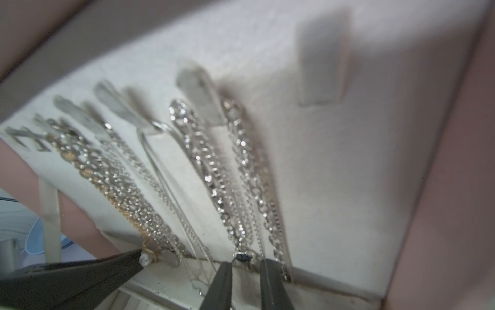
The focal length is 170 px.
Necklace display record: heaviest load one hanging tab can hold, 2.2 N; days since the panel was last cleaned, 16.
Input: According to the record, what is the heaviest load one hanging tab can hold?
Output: 2.2 N
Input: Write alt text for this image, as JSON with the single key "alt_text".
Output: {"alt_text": "Chain necklaces hanging from tabs on a pale panel, with dark gripper fingers in the foreground"}
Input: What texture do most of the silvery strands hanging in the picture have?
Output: Chain links
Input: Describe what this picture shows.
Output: Several silvery and gold-toned chain necklaces hang from tabs on a pale panel with pink edges, with dark gripper fingers near the bottom of the view.
Input: How far apart sideways are the gripper tips and the hook at pixel [198, 91], and in what direction? A rough figure will do. Use a full sentence.
Output: Lining my fingers up with the hook at pixel [198, 91] takes a sideways move of 14 millimeters left.
